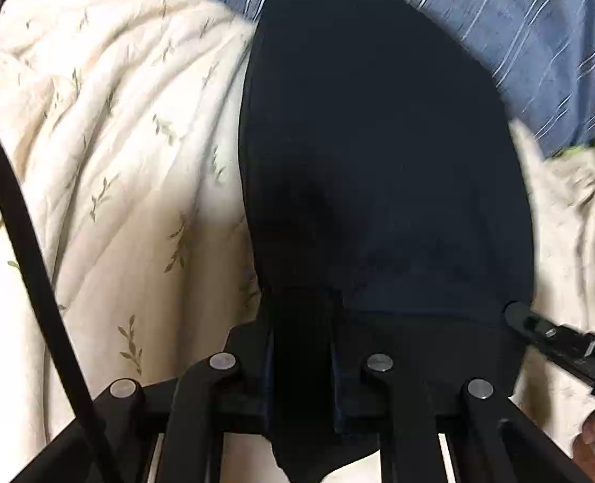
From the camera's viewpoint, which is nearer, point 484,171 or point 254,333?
point 254,333

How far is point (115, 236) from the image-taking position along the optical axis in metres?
0.148

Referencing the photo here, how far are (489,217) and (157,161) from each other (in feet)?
0.697

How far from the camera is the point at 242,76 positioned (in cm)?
22.0

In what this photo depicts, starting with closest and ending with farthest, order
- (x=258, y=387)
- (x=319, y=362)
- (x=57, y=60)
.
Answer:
(x=258, y=387), (x=319, y=362), (x=57, y=60)

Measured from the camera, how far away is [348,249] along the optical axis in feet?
0.461

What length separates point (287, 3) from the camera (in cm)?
18.9

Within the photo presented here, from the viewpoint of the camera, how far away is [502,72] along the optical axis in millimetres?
338

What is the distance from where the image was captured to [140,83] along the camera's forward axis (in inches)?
6.92

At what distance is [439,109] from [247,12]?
0.740 feet

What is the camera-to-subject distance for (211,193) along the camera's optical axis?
0.588 feet

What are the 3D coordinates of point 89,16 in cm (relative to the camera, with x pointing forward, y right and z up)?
(17.2, -16.0, 16.6)

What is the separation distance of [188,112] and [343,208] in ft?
0.387

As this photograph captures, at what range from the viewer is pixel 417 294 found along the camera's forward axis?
0.157 m

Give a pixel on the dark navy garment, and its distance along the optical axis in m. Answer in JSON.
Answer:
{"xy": [382, 155], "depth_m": 0.160}

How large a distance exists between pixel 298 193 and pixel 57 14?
0.241m

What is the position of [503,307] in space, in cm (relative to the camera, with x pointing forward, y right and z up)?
(19.3, 13.9, -4.8)

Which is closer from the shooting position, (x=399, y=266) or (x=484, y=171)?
(x=399, y=266)
